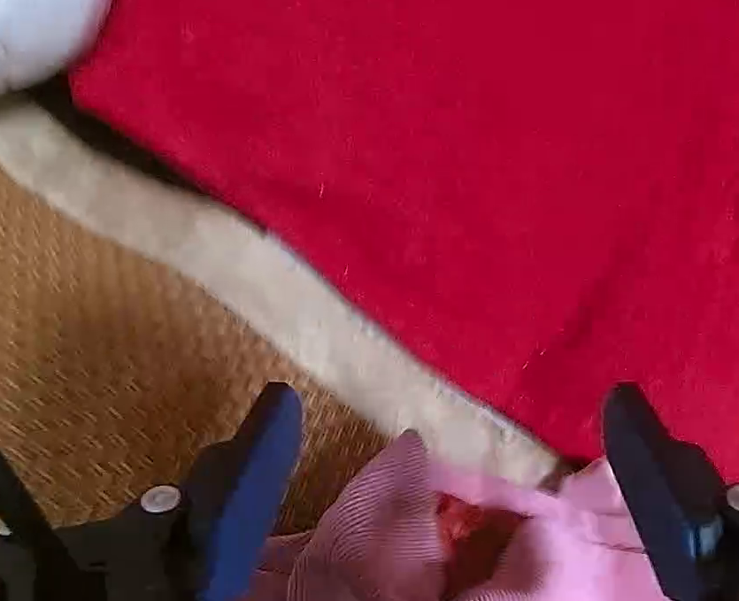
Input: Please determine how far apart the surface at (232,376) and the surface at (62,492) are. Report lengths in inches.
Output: 3.4 inches.
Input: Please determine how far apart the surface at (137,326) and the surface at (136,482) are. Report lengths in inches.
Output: 2.6 inches.
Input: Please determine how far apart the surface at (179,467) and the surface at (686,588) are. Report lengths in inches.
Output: 6.5 inches.
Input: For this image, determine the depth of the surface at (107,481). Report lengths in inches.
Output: 6.6 inches.
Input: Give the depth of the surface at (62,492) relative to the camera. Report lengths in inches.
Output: 6.1 inches.
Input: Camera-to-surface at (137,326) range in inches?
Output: 8.2 inches.
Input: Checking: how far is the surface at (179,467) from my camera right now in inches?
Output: 7.1 inches.
